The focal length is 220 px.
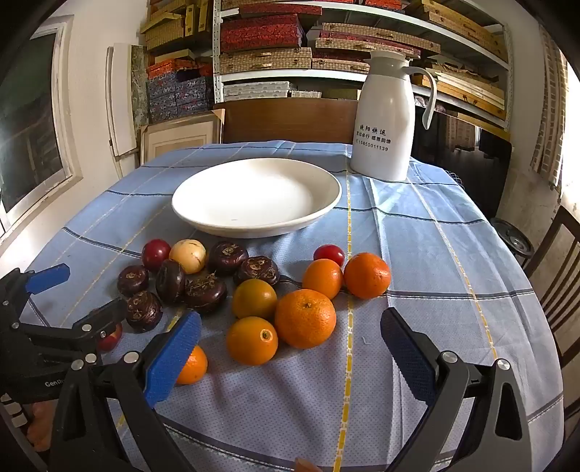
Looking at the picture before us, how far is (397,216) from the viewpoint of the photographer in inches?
12.80

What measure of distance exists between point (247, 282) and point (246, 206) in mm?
177

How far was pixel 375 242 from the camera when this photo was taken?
0.27 m

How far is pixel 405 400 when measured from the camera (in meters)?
0.12

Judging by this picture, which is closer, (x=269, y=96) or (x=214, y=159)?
(x=214, y=159)

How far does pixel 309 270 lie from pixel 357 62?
125.1 cm

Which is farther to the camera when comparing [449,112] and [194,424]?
[449,112]

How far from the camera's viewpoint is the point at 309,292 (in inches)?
6.51

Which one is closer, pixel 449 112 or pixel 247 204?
pixel 247 204

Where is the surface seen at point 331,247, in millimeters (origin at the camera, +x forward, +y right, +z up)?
(227, 40, 0)

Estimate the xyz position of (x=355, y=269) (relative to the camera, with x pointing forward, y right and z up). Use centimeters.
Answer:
(19.3, 5.6, -1.9)

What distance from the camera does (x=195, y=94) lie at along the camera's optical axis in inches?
43.72

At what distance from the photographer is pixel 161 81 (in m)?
1.04

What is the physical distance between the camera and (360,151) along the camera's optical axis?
0.44 m

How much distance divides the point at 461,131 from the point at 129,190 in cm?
220.8

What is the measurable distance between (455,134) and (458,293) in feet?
6.55

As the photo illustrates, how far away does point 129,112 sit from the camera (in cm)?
100.8

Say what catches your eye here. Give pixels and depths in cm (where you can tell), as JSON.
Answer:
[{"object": "white plate", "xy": [326, 203]}, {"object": "pale yellow fruit", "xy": [187, 255], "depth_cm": 21.2}, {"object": "white thermos jug", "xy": [386, 120], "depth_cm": 36.9}]
